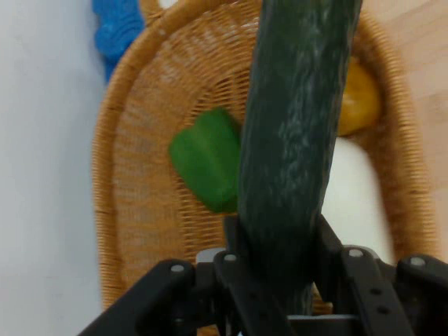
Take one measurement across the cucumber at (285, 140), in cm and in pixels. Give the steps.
Real size: about 3.1 cm
Opposite edges: (242, 132), (333, 149)
Apparent size = sqrt((333 - 242)^2 + (149 - 132)^2) = 93 px
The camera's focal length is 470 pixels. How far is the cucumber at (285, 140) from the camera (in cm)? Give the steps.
Depth = focal length * real size / apparent size = 470 * 3.1 / 93 = 15.7 cm
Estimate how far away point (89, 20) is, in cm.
65.1
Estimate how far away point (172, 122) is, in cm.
46.8
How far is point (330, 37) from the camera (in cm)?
14.3
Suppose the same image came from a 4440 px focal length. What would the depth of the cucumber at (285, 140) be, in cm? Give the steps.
Depth = focal length * real size / apparent size = 4440 * 3.1 / 93 = 148.0 cm
